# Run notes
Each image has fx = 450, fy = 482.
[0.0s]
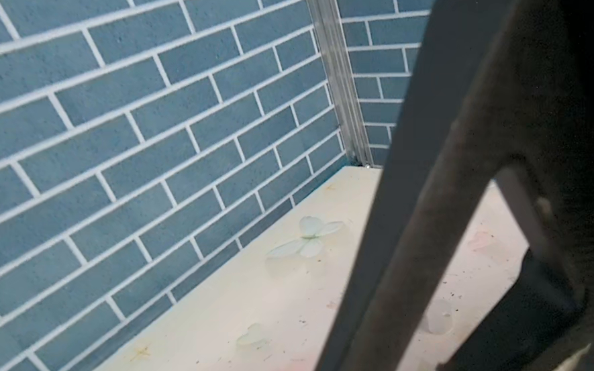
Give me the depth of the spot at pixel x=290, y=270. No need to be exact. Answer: 0.61 m
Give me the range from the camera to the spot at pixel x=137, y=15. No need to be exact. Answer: 0.62 m
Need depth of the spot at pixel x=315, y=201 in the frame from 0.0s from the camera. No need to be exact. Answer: 0.76 m
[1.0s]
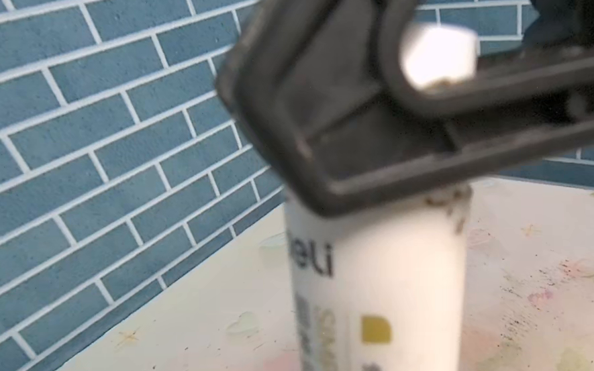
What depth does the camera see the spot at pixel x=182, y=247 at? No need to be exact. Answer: 0.67 m
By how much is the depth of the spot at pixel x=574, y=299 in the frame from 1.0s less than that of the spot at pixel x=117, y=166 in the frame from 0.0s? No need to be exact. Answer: 0.21 m
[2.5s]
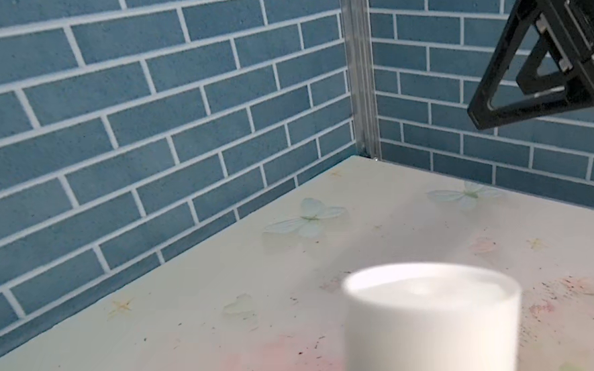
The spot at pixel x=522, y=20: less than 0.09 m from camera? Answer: nope
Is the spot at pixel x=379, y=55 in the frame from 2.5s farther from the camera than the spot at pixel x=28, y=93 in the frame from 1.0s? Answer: yep
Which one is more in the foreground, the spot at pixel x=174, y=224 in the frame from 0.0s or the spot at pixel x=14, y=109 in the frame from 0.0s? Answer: the spot at pixel x=14, y=109 in the frame from 0.0s
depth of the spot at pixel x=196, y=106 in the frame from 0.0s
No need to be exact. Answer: 0.67 m
